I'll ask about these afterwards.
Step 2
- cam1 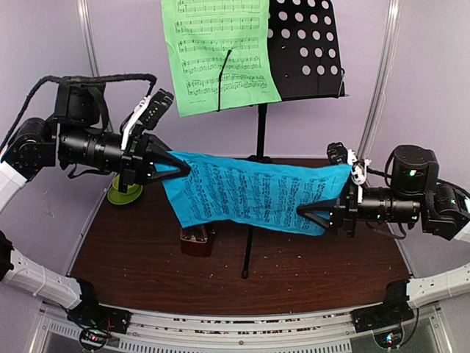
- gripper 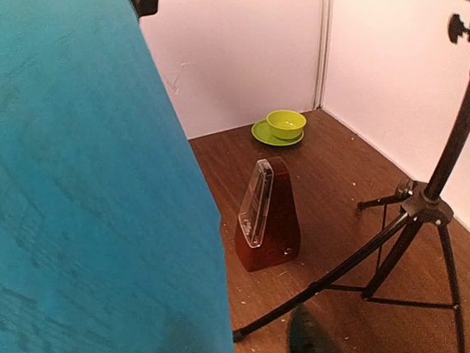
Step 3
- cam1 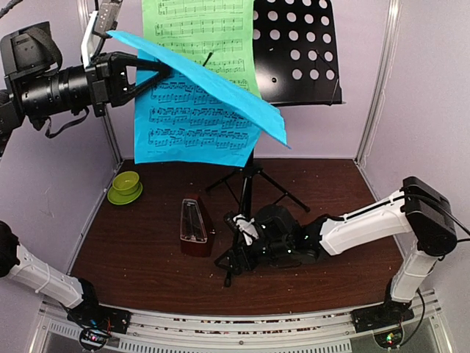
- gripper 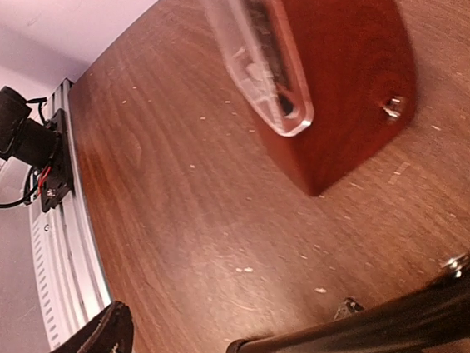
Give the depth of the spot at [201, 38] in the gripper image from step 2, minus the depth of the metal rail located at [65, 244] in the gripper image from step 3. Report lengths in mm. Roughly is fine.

424

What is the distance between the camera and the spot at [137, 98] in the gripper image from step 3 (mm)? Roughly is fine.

323

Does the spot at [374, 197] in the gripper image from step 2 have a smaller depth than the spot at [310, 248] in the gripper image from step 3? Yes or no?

no

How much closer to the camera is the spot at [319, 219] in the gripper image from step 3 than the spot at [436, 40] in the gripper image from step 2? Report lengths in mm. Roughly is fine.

325

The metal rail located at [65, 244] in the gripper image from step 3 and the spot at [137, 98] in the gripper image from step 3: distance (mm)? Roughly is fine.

197

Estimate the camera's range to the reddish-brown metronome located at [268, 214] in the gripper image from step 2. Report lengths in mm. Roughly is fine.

418

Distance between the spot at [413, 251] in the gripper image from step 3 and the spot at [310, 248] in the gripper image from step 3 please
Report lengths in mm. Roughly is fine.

66

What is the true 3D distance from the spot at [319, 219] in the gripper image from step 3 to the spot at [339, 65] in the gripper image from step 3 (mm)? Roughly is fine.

100

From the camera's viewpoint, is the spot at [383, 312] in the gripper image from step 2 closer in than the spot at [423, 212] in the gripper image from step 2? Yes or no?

no

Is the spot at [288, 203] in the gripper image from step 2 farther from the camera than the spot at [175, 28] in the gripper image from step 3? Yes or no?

yes

